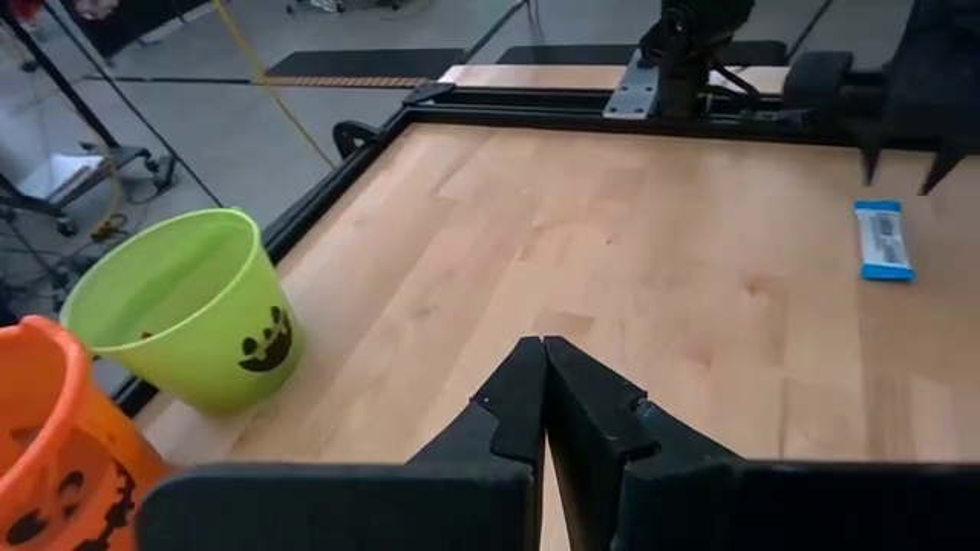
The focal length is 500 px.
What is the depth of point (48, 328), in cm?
30.8
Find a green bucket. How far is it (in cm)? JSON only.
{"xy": [175, 308], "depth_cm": 43.3}
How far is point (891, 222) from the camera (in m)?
0.414
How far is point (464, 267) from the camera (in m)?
0.486
